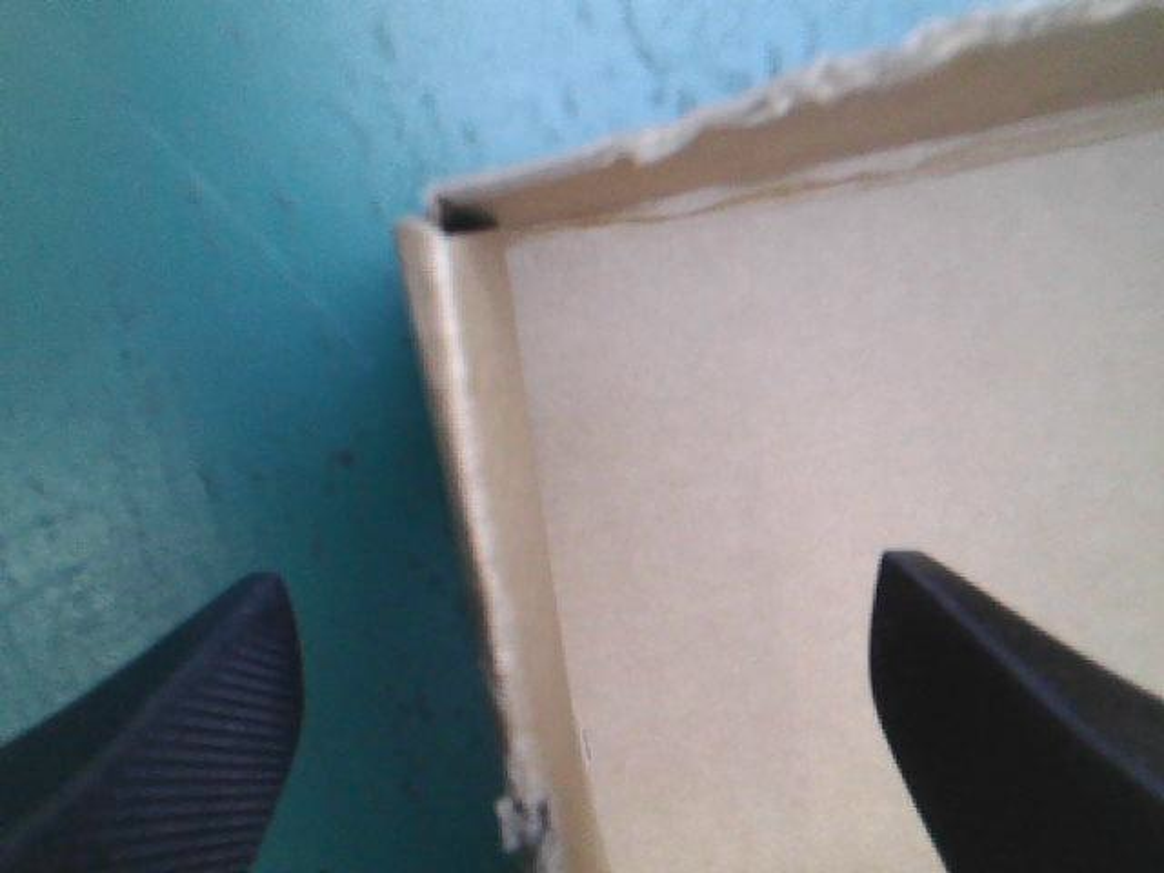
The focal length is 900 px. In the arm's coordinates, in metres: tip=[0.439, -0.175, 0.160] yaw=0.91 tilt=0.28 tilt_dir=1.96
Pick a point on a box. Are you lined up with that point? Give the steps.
Box: pixel (777, 337)
Going straight down, the gripper lands at: (534, 502)
Error right in the image ≈ 0.053 m
Error up in the image ≈ 0.033 m
Image right, in the arm's axes = (cos(yaw), sin(yaw)) = (cos(0.91), sin(0.91)) = (0.614, 0.790)
Image up, in the arm's axes = (-sin(yaw), cos(yaw)) = (-0.790, 0.614)
Move = error right × image right + error up × image up = 0.053 × (0.614, 0.790) + 0.033 × (-0.790, 0.614) = (0.006, 0.062) m
Target = tip + move = (0.439, -0.175) + (0.006, 0.062) = (0.445, -0.113) m
Length of the move = √(0.006² + 0.062²) = 0.062 m
Lined up (within 0.02 m)? 0.062 ≥ 0.02, so no
